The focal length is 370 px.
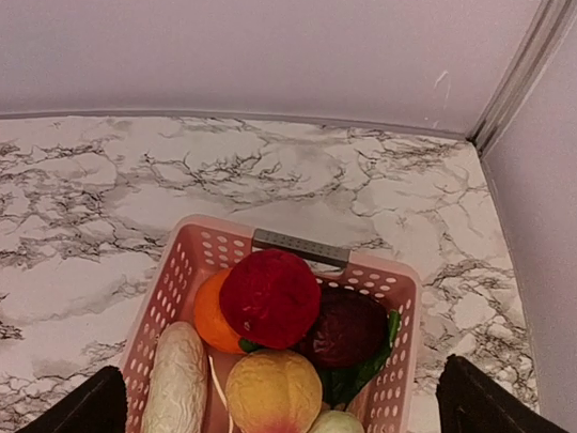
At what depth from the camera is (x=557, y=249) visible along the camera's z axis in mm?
361

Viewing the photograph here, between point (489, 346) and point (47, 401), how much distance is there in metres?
0.457

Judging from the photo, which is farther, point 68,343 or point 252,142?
point 252,142

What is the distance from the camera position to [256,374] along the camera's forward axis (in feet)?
0.819

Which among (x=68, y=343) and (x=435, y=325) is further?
(x=435, y=325)

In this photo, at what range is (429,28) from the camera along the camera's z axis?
0.388m

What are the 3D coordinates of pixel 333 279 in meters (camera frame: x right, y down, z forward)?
(0.039, 0.054, 0.311)

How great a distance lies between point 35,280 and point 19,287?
22 millimetres

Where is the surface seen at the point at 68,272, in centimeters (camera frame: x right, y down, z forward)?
(-23.4, 6.1, 34.5)

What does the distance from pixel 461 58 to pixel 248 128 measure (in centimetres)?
30.1

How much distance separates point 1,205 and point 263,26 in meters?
0.402

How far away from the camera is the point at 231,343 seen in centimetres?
27.7

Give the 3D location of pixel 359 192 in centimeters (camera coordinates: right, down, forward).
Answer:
(8.5, -2.8, 43.7)

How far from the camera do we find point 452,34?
0.391m

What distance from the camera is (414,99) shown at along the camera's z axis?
0.484m

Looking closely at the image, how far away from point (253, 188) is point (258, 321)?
217 mm

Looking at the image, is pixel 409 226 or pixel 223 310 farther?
pixel 409 226

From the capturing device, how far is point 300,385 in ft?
0.814

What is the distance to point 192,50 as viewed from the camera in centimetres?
42.1

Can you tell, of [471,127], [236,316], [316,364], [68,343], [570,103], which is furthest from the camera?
[471,127]

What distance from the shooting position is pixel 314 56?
1.412ft

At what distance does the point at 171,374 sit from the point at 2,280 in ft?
0.807

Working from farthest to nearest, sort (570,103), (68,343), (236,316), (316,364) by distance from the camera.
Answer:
(570,103), (68,343), (316,364), (236,316)
